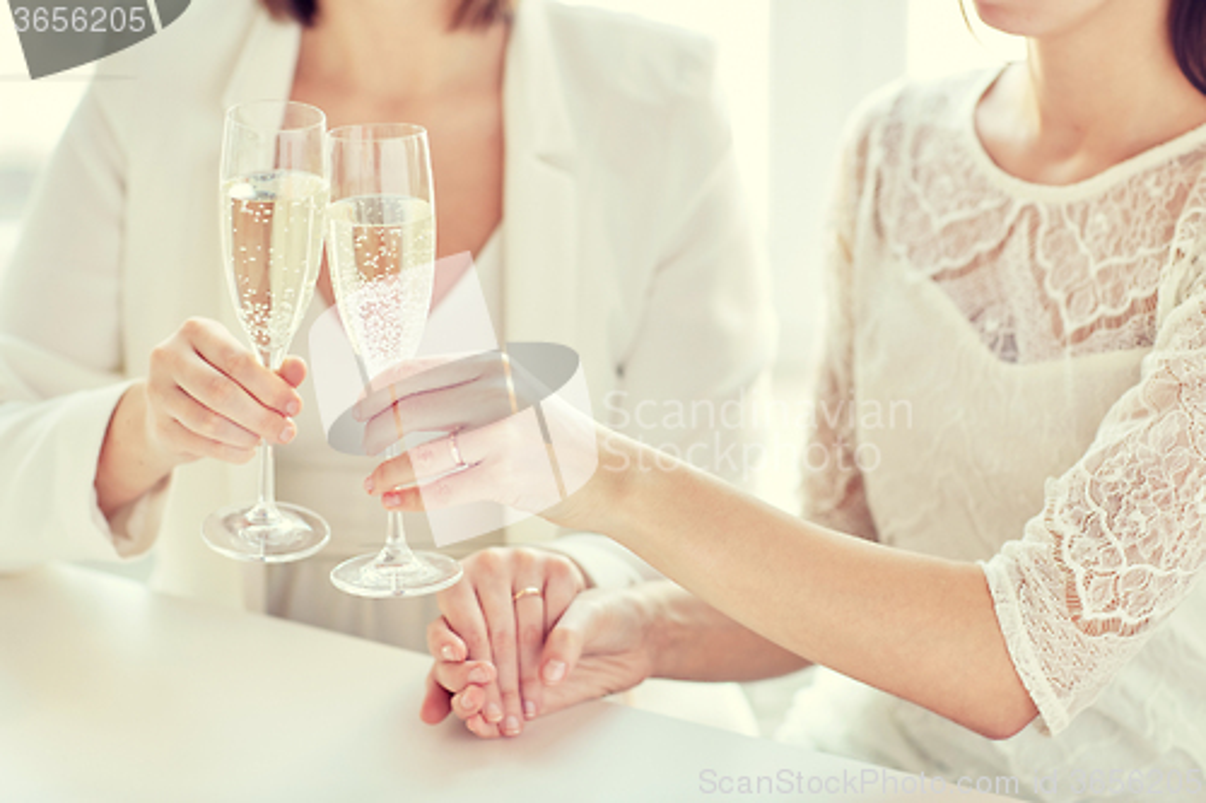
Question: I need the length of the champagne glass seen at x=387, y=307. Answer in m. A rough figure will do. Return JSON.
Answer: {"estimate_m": 0.23}

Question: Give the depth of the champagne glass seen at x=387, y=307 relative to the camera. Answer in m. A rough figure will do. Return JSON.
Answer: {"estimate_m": 0.87}

